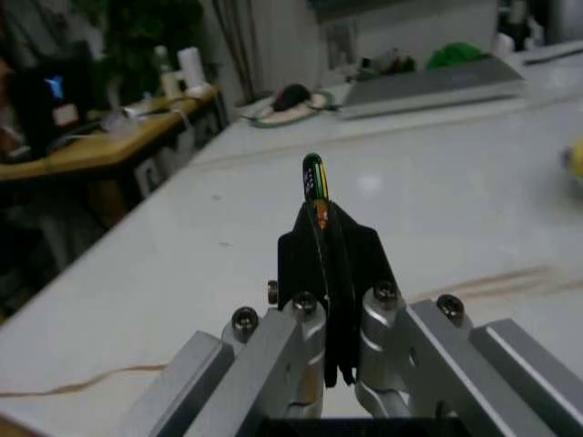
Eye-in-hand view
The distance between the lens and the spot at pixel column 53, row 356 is 27.8 centimeters.
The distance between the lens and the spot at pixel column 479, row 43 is 197.0 centimeters.
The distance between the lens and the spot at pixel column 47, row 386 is 25.3 centimeters.
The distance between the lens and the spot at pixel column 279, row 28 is 239.0 centimeters.
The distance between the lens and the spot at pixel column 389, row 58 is 194.5 centimeters.
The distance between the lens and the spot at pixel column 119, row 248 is 40.6 centimeters.
